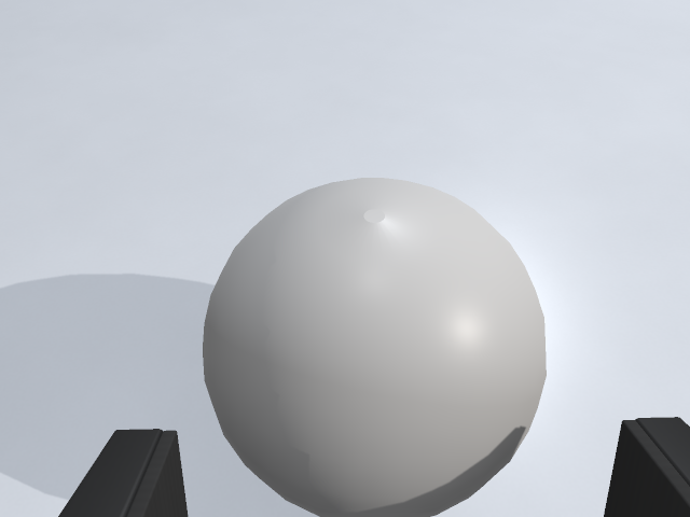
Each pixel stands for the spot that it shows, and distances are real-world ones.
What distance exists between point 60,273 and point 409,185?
0.128 meters

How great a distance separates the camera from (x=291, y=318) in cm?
8.7

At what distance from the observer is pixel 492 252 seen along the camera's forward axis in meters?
0.096

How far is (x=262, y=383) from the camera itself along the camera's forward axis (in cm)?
8.9

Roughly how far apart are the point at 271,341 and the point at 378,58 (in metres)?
0.229

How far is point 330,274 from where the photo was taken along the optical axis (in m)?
0.088

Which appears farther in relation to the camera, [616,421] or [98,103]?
[98,103]

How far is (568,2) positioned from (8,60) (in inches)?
12.10

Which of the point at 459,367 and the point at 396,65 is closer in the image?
the point at 459,367

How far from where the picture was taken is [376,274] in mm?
87

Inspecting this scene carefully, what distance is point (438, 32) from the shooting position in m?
0.307

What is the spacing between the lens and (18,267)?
18.3 cm

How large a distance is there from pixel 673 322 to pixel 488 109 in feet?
0.404

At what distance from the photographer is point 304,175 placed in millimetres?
216

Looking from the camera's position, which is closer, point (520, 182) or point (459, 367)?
point (459, 367)

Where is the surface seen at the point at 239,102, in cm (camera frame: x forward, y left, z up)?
(25.7, 4.7, 6.9)

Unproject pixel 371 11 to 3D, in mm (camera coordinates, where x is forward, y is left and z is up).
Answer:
(330, -15, 142)
